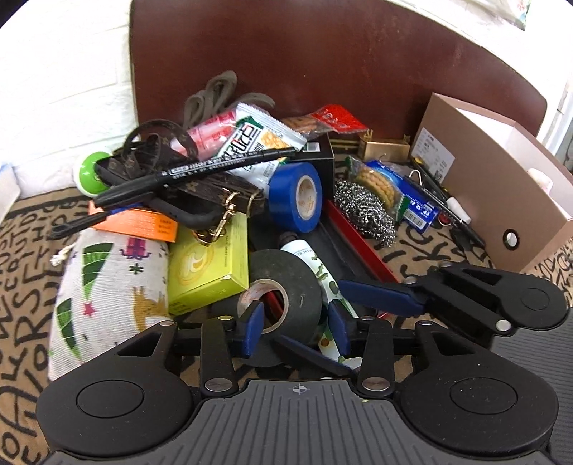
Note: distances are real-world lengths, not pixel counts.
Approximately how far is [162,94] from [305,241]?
0.242 meters

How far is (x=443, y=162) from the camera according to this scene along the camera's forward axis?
0.329 metres

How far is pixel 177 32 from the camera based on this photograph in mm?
202

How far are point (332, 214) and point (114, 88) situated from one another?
304 mm

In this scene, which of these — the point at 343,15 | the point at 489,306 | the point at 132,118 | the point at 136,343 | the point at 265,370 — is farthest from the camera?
the point at 132,118

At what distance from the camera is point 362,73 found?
29.6 centimetres

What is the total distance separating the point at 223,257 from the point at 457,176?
31.8 centimetres

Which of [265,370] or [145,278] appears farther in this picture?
[265,370]

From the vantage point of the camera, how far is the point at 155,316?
0.120 meters

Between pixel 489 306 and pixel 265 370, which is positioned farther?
pixel 265 370

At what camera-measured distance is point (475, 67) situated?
303mm

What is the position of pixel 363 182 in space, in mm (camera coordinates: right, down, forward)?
(66, -61, 257)

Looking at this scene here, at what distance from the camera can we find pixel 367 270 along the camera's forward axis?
0.231 metres

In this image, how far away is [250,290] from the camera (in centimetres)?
16.9

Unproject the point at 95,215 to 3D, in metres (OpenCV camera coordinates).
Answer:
(-0.111, -0.015, 0.116)

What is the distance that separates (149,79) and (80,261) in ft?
0.752

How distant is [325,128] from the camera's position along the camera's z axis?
25.1 cm

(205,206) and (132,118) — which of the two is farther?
(132,118)

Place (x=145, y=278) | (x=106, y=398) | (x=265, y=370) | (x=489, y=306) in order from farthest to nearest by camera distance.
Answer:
(x=265, y=370)
(x=145, y=278)
(x=489, y=306)
(x=106, y=398)

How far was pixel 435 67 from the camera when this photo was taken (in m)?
0.299

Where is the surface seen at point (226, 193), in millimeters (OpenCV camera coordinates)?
(-43, -30, 155)

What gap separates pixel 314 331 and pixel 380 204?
14.7 centimetres

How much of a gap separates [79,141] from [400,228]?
1.399 feet
